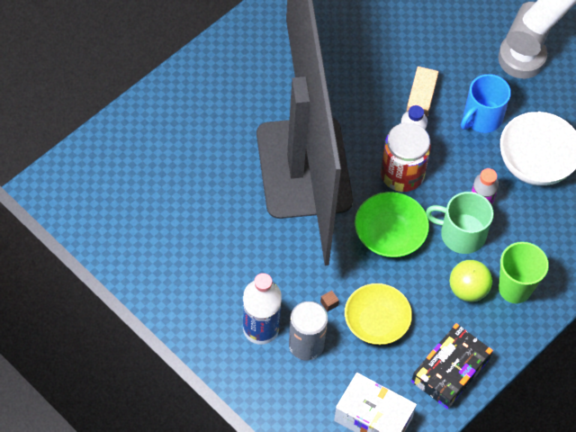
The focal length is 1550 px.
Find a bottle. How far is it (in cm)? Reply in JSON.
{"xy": [261, 310], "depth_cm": 274.9}
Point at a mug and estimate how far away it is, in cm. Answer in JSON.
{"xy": [464, 221], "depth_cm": 300.7}
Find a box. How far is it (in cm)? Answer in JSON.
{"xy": [423, 89], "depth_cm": 310.2}
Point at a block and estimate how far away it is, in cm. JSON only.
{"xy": [329, 301], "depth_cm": 289.1}
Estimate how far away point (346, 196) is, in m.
3.02
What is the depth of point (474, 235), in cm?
291.4
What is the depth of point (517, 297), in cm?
289.7
